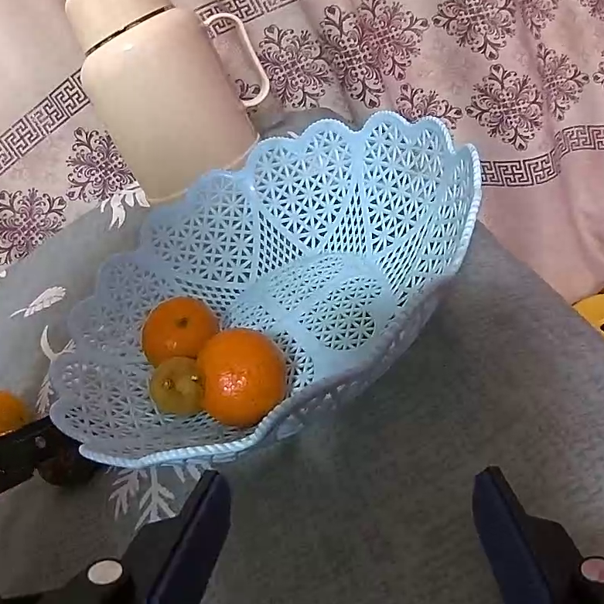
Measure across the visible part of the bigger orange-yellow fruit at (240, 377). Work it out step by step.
Real size ≈ 3.3 cm
Opposite edges: (203, 382), (286, 371)
Size in pixels = sqrt((286 - 203)^2 + (382 - 371)^2) = 84 px
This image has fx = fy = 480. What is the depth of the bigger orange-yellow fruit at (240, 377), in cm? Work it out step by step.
Distance = focal length * real size / size in pixels = 480 * 3.3 / 84 = 18.9 cm
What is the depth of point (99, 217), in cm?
50.2
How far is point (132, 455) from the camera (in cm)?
14.5
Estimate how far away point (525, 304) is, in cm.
19.0
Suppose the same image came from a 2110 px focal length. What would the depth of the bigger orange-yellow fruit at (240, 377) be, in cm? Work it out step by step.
Distance = focal length * real size / size in pixels = 2110 * 3.3 / 84 = 82.9 cm
